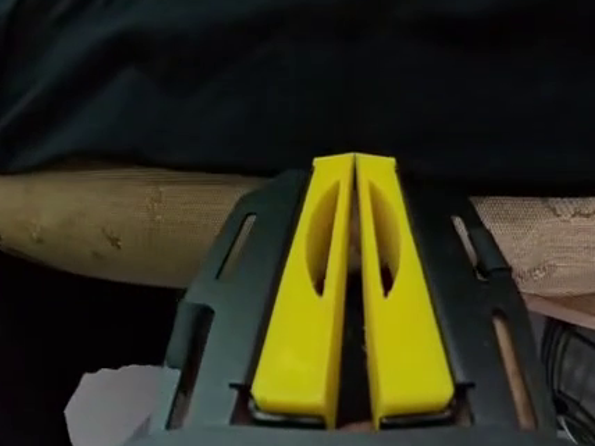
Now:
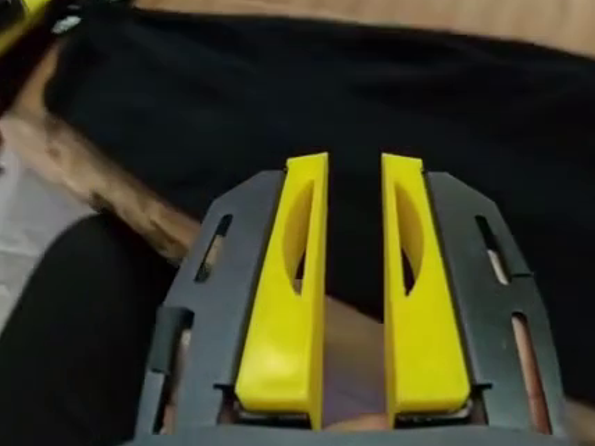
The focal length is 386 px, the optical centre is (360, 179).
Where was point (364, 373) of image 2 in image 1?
[89, 242]
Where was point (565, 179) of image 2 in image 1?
out of view
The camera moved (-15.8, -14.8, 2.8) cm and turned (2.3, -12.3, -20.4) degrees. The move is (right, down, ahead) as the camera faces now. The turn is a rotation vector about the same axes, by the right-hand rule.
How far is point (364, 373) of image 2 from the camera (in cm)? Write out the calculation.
Match in image 1: (89, 242)
Lens distortion: too large to triangulate
Depth by eye ≈ 26.2 cm
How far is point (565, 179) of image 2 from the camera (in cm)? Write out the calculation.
Match in image 1: out of view, so can't triangulate
Depth by eye ≈ 22.8 cm
